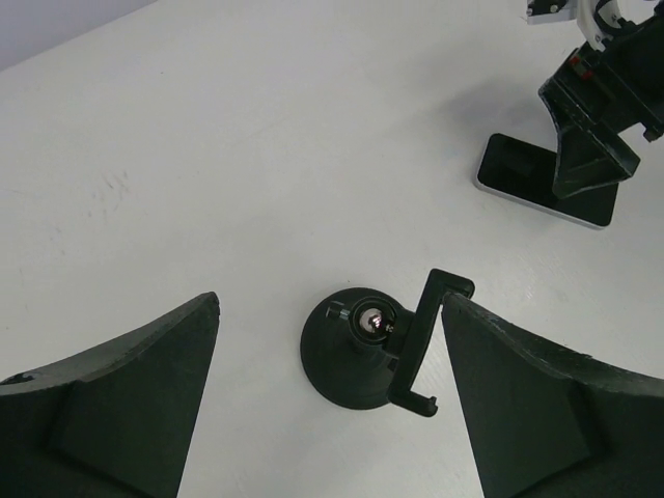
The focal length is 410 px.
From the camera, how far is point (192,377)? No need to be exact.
5 inches, roughly.
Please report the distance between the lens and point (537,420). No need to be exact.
Depth: 3 inches.
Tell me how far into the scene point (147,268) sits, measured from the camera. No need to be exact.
I'd estimate 16 inches.
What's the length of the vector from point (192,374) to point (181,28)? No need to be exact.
My estimate is 21 inches.
